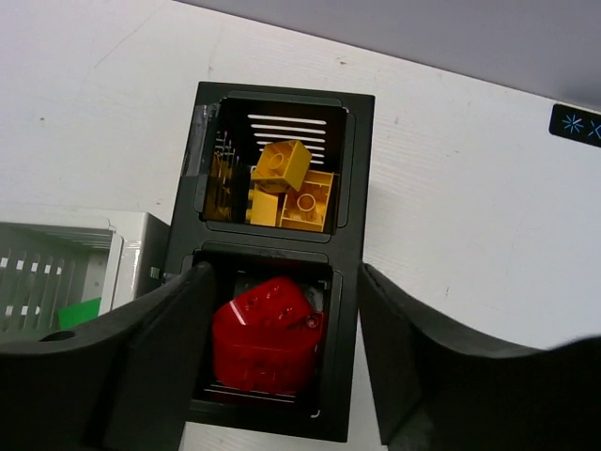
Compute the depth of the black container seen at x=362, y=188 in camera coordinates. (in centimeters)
20.3

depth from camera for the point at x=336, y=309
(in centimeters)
18.9

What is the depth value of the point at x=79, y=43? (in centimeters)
38.1

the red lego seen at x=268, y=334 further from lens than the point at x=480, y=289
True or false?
False.

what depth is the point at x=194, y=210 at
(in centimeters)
20.3

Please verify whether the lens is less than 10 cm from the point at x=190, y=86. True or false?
False.

